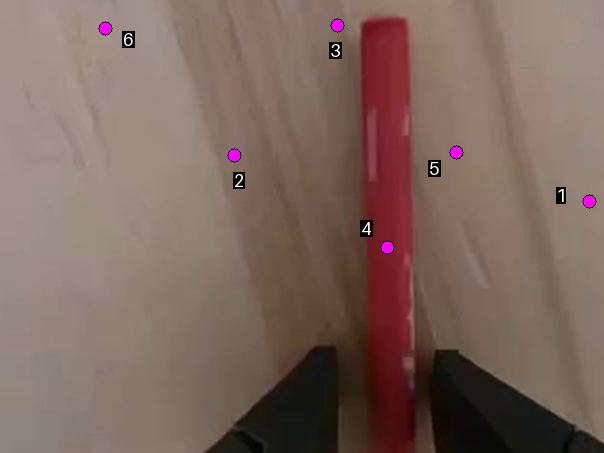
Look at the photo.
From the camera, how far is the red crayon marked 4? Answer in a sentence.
The camera sees the red crayon marked 4 at a depth of 96 millimeters.
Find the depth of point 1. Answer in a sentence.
Point 1 is at a depth of 98 millimeters.
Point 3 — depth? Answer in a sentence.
The distance between the camera and point 3 comes out to 99 millimeters.
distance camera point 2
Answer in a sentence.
The camera is separated from point 2 by 100 millimeters.
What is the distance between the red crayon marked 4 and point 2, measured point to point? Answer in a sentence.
The red crayon marked 4 and point 2 are 28 millimeters apart.
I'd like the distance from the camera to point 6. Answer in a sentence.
The depth at point 6 is 100 millimeters.
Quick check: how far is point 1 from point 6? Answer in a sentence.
Between point 1 and point 6, the distance is 81 millimeters.
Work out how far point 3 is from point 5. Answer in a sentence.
A straight line from point 3 to point 5 would be 27 millimeters long.
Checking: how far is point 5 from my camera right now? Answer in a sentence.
The distance between the camera and point 5 comes out to 99 millimeters.
